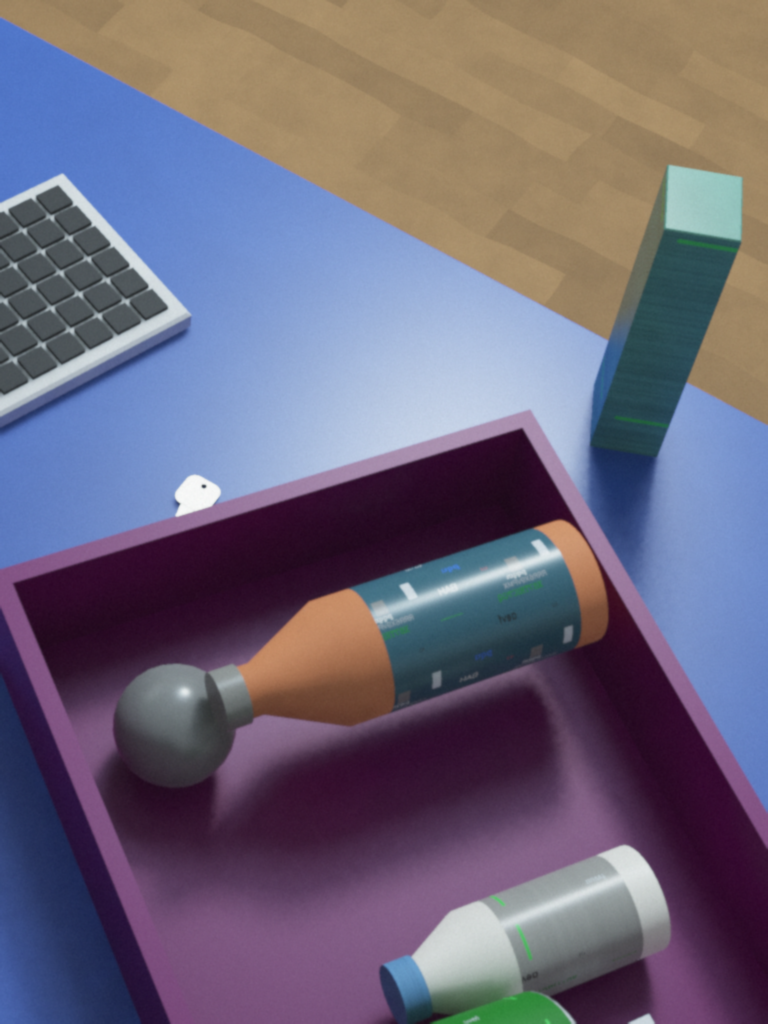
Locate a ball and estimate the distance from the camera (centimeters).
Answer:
(170, 727), 101.0 centimeters

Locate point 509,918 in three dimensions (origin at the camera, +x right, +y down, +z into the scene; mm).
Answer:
(58, 189, 980)

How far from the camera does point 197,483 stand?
115.8cm

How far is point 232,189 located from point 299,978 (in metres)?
0.506

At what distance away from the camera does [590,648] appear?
111.8 cm

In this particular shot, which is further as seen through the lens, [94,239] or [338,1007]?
[94,239]

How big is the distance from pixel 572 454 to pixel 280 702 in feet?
0.934

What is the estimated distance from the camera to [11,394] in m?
1.164

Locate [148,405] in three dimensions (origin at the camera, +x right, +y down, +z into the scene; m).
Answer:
(-0.132, -0.060, 1.188)

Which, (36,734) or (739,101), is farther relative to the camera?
(739,101)

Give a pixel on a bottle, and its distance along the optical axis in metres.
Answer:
[534,938], 0.976 metres

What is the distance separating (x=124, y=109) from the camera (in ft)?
4.307

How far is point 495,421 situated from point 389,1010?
31.2 cm

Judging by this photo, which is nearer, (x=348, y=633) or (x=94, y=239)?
(x=348, y=633)

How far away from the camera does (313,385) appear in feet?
3.970

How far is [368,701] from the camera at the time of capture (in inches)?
39.52

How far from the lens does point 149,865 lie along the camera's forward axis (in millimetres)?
1030

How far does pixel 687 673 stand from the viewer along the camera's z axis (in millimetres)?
1132

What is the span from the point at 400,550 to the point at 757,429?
0.234m
